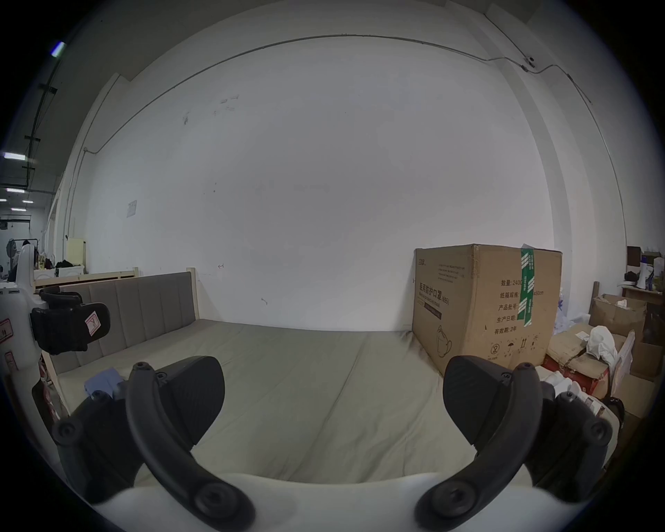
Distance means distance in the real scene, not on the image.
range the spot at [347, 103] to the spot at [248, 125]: 29.8 inches
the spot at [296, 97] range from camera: 43.8 inches
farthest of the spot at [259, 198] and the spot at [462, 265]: The spot at [259, 198]
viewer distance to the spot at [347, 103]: 42.7 inches
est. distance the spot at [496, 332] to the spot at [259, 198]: 55.2 inches
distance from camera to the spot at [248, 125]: 45.5 inches
